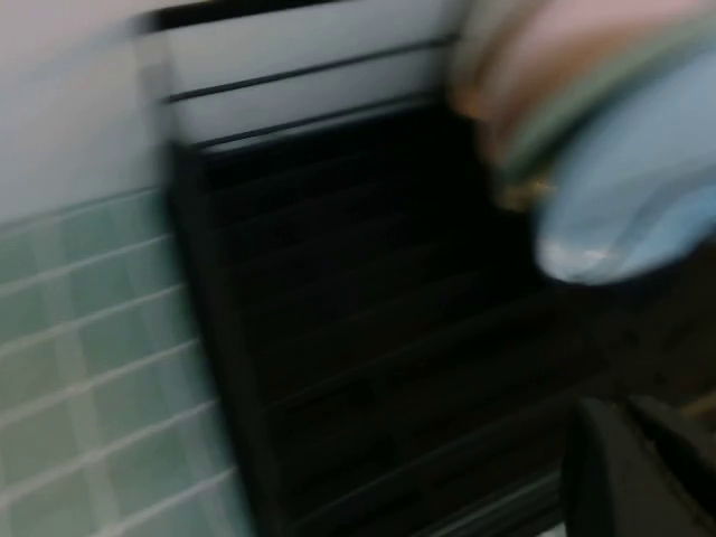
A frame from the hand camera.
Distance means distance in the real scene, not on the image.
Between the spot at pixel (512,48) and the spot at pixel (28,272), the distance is 31 centimetres.
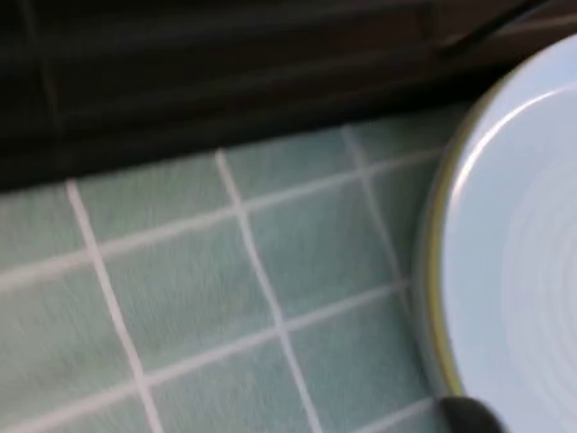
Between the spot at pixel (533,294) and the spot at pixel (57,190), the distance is 17 centimetres.
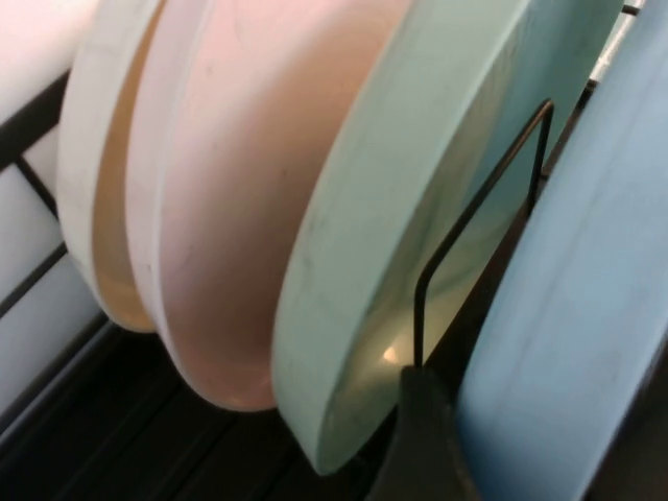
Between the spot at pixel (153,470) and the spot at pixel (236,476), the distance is 3 centimetres.
